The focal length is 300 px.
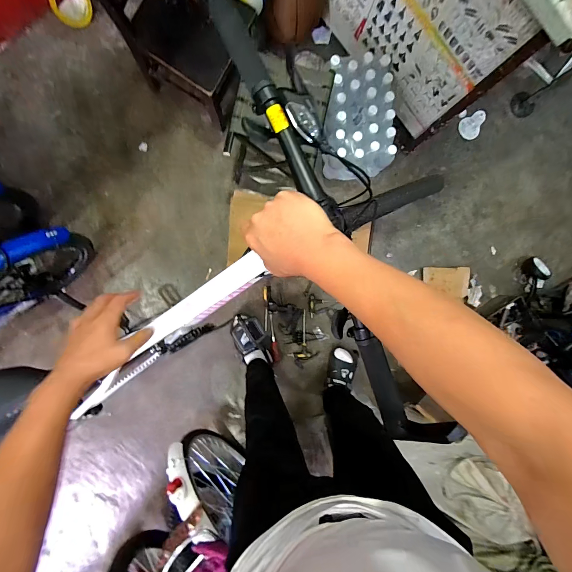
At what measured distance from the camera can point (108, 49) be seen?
3.950 feet

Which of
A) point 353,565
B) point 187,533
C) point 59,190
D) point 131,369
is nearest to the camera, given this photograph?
point 353,565

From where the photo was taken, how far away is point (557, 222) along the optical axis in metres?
1.385

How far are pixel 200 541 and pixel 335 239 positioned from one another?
2.612 feet

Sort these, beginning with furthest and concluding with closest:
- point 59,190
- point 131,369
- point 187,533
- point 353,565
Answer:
1. point 59,190
2. point 131,369
3. point 187,533
4. point 353,565

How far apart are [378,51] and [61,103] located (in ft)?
4.029

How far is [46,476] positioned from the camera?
32.8 centimetres

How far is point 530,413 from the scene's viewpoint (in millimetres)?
194

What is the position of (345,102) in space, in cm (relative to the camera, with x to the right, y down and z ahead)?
(21.6, -66.2, 109.9)

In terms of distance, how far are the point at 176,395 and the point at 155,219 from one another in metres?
0.760

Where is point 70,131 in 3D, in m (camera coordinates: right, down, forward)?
(-0.857, -0.613, 1.210)

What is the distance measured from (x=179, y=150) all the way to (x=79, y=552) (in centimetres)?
174.9

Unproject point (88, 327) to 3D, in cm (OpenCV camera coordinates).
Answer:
(-28.0, 5.9, 43.1)

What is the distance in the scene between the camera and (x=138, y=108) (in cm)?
120.3

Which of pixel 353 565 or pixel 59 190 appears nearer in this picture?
pixel 353 565

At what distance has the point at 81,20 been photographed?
3.905ft

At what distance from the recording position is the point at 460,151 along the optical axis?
4.347ft

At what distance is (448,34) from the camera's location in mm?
865

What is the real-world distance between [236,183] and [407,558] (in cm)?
124.7

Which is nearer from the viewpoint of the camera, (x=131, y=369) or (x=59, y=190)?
(x=131, y=369)

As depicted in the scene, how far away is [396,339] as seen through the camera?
0.270 meters

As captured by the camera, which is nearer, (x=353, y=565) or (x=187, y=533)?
(x=353, y=565)

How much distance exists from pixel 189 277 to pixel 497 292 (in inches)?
55.44
